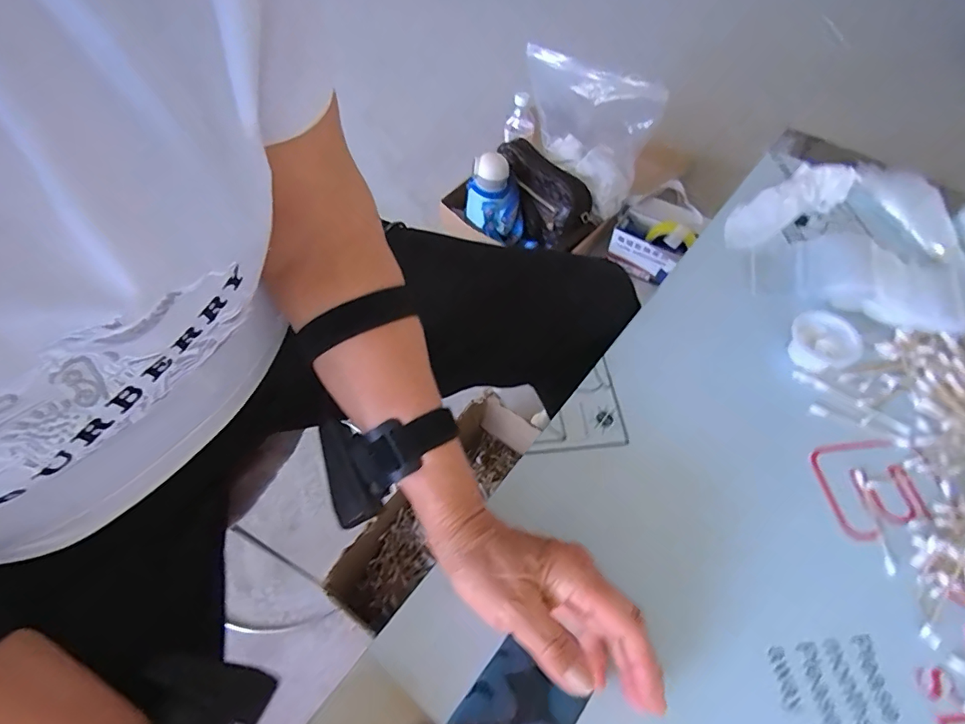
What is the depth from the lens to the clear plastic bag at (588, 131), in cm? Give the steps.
Edges: (526, 55), (667, 100)
Actual size across the line of sight ≈ 30.0 cm
Size in pixels = sqrt((667 - 526)^2 + (100 - 55)^2) = 148 px
Focal length ≈ 500 px
Depth = focal length * actual size / size in pixels = 500 * 30.0 / 148 = 101.4 cm
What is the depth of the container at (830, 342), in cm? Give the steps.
Edges: (788, 345), (864, 345)
Actual size across the line of sight ≈ 6.6 cm
Size in pixels = 864 - 788 = 76 px
Depth = focal length * actual size / size in pixels = 500 * 6.6 / 76 = 43.4 cm
